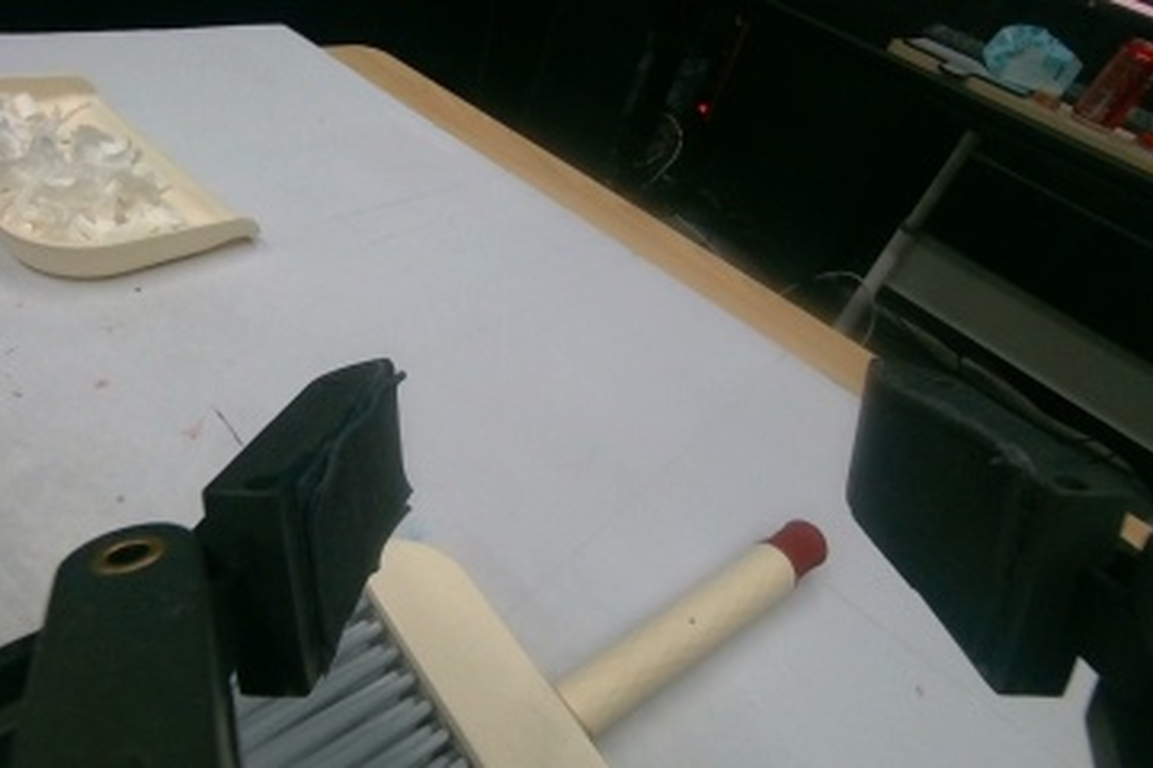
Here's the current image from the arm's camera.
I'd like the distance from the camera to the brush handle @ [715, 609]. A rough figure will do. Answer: About 25 centimeters from the camera.
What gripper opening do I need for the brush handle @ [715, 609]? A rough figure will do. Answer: 2 centimeters, roughly.
